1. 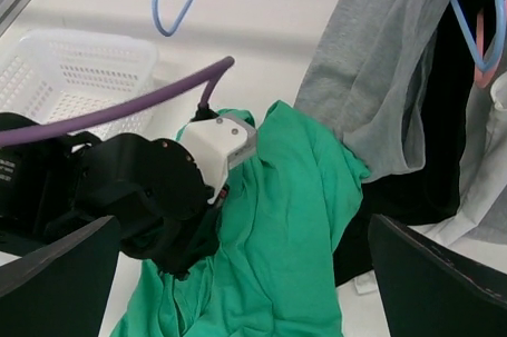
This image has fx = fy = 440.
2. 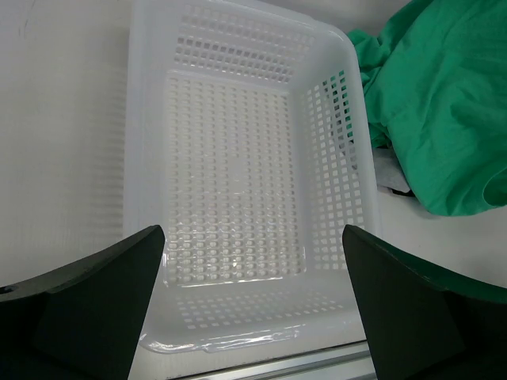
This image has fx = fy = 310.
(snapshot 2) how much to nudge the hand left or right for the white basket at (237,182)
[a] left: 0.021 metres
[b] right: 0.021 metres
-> a
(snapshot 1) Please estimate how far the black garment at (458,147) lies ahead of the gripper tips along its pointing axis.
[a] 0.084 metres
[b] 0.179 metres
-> b
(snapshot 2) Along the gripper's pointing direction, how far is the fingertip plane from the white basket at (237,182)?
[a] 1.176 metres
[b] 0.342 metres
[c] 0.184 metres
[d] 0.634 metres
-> c
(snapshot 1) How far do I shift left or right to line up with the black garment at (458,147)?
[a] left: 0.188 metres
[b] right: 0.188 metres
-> b
